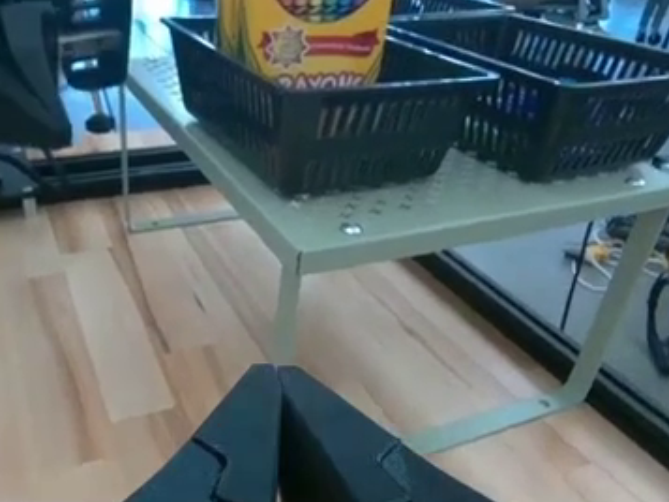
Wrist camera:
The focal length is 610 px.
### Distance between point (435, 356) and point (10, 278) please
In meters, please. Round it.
Estimated: 0.33 m.

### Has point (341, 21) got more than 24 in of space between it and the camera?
no

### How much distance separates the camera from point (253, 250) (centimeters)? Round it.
That's 54 cm.

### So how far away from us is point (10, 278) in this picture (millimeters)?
Depth: 448 mm.

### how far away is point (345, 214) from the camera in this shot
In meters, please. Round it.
Roughly 0.27 m.

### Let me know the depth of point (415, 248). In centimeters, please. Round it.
I'd estimate 27 cm.

